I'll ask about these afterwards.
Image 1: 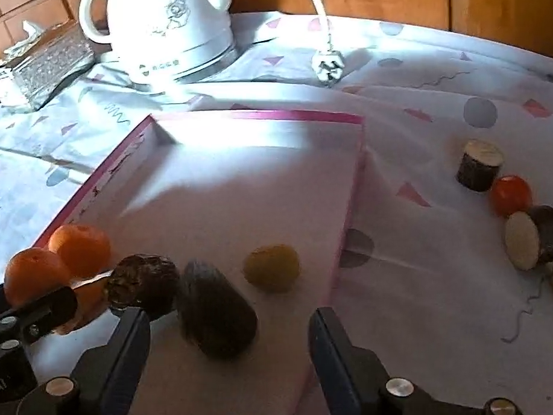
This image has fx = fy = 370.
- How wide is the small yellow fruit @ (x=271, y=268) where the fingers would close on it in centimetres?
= 3.0
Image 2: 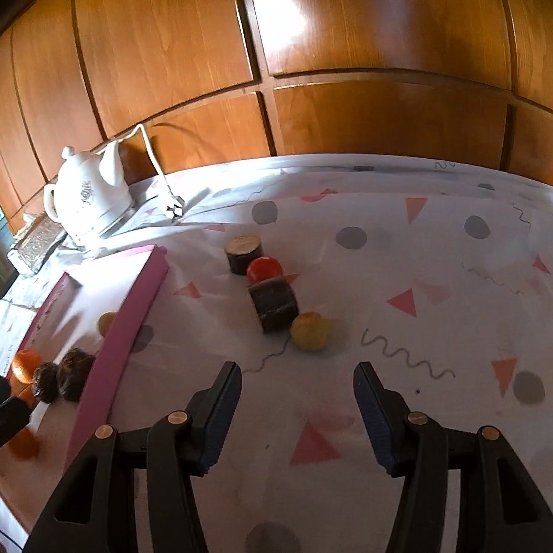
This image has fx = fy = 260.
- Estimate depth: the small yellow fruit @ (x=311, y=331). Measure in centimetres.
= 16.1
